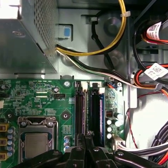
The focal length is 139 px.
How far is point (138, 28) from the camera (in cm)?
15.5
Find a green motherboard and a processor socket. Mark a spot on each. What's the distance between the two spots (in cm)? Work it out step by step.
Green motherboard: at (34, 95), depth ≈ 18.9 cm
Processor socket: at (35, 143), depth ≈ 18.0 cm
Difference across the image ≈ 6.3 cm
Depth difference = 18.9 − 18.0 = 0.9 cm
Straight-line distance = √(difference across the image² + depth difference²) = √(6.3² + 0.9²) = 6.4 cm
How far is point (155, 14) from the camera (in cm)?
15.0
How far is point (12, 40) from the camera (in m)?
0.071
